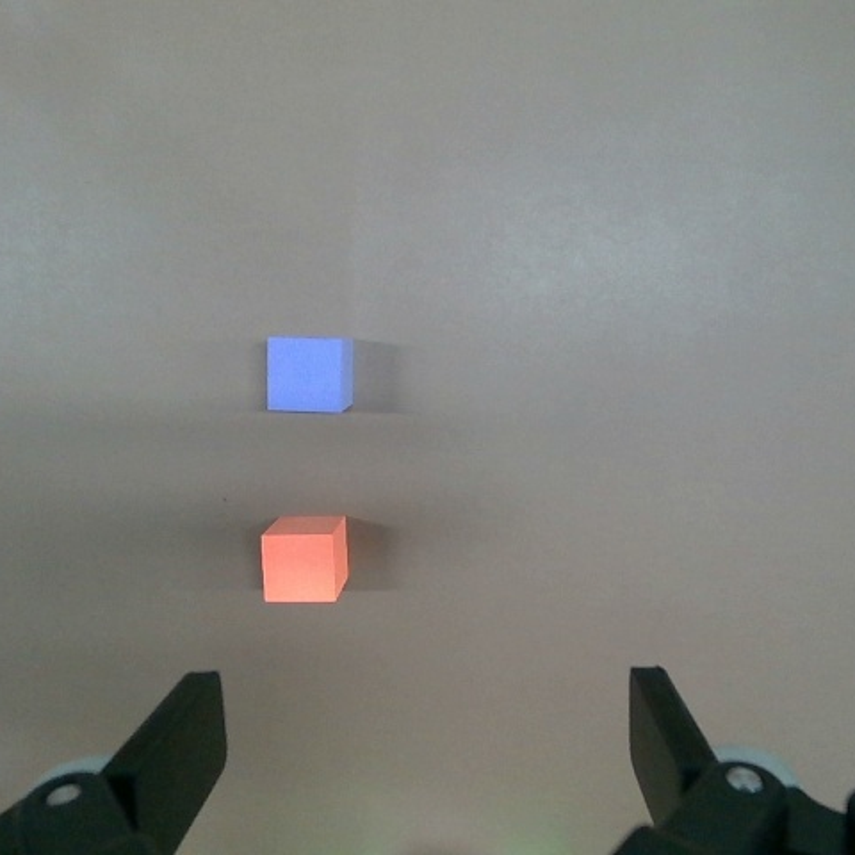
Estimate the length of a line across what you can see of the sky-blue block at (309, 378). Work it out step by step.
Physical span: about 5.9 cm
Opposite edges: (309, 339), (309, 412)
Apparent span = 412 - 339 = 73 px
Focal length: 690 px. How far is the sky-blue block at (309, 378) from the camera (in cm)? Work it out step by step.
Depth = focal length * physical span / apparent span = 690 * 5.9 / 73 = 55.8 cm
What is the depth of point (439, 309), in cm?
61.1
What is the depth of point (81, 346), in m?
0.619
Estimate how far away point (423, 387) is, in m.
0.622
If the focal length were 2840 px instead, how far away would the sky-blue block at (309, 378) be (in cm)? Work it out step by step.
Depth = focal length * physical span / apparent span = 2840 * 5.9 / 73 = 229.5 cm
